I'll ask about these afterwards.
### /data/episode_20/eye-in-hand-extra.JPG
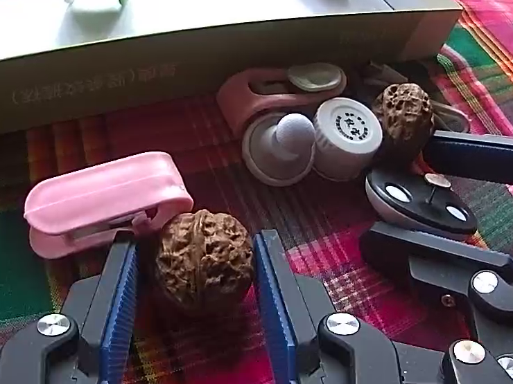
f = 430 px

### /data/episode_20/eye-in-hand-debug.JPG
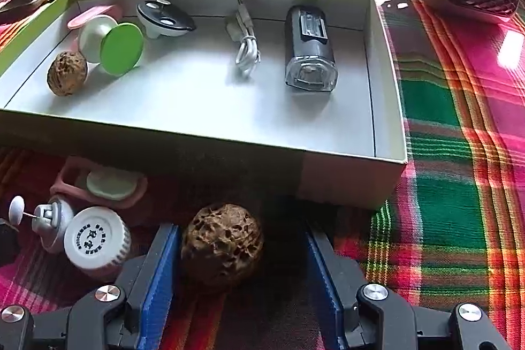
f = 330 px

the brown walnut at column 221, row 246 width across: 1 in.
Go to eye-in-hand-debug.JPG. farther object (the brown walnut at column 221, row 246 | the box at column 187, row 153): The box.
